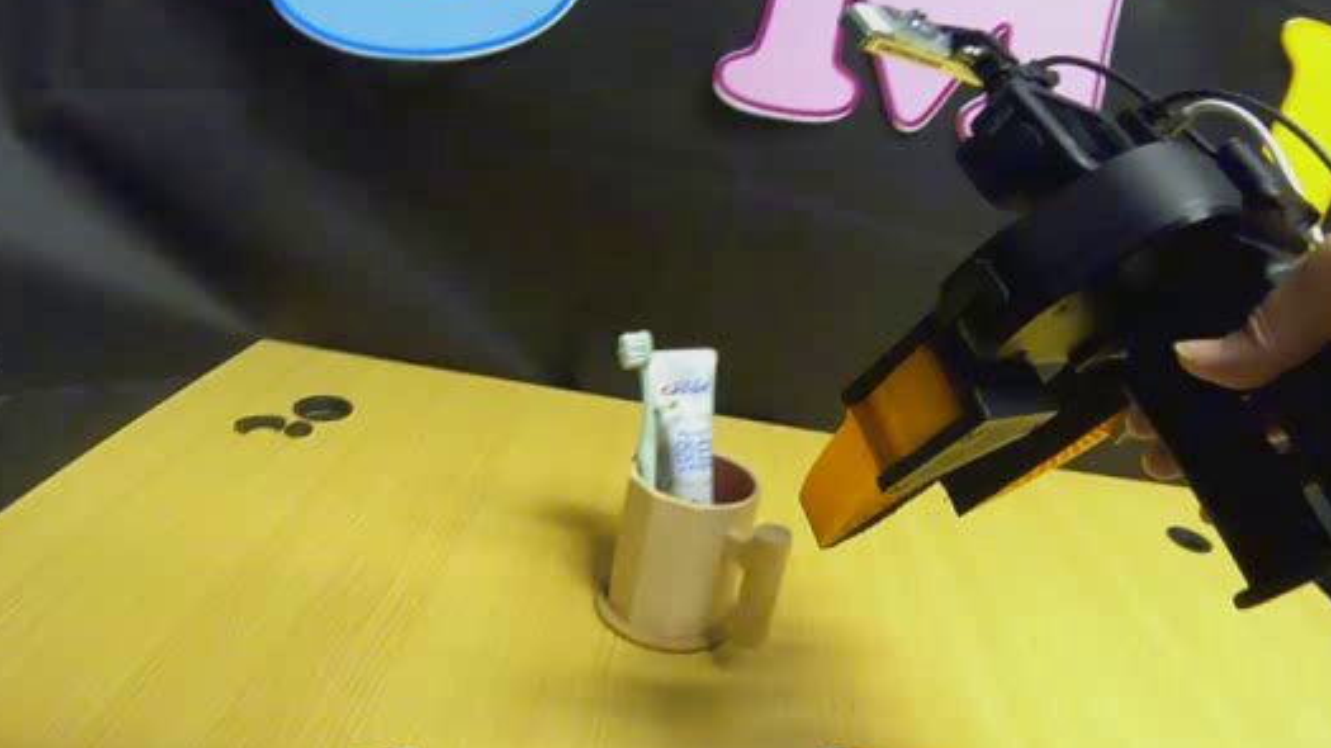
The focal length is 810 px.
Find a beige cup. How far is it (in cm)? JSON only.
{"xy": [693, 541], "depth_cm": 41.8}
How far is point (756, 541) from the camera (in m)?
0.415
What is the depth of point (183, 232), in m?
0.659
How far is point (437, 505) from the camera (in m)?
0.546
